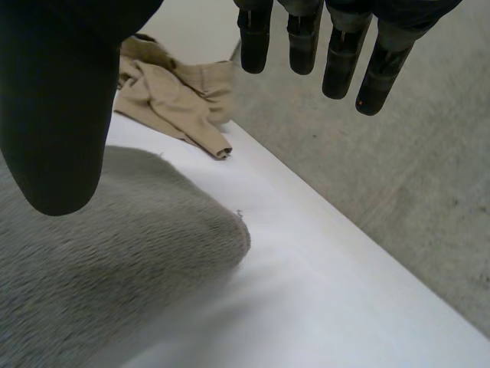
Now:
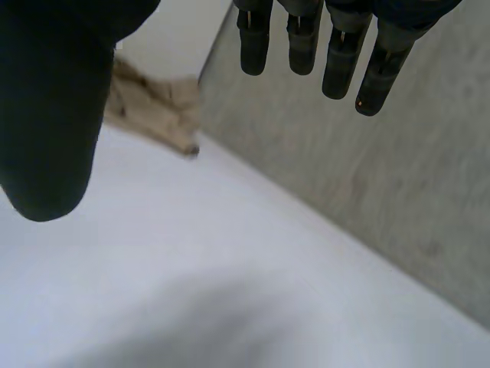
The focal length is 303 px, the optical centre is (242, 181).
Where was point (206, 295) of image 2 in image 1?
out of view
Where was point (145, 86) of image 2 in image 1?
[174, 70]
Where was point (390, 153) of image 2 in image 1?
[445, 168]
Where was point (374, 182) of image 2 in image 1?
[421, 199]
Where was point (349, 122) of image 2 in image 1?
[400, 126]
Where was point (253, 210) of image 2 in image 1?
[289, 232]
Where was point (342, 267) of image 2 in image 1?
[386, 308]
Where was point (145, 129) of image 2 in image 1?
[173, 124]
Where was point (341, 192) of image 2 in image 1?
[381, 204]
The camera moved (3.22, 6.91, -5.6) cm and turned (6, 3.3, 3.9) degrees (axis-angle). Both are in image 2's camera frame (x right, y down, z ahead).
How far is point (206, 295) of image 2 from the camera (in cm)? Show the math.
Match in image 1: out of view, so can't triangulate
Depth ≈ 24.4 cm
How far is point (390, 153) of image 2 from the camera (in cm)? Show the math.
Match in image 1: (445, 168)
Lens distortion: small
Corrected for the turn = (445, 168) rotated by (-6, -3.3, -3.9) degrees = (420, 187)
Parallax in y = 187 − 153 = 34 px
Pixels from centre = 187 − 181 = 6 px
Depth = (focal length × move down − pixels from centre × move ahead) ÷ parallax = (303 × 6.91 − 6 × (-5.6)) ÷ 34 = (2093.73 − (-33.6)) ÷ 34 = 2127.33 ÷ 34 = 62.6 cm
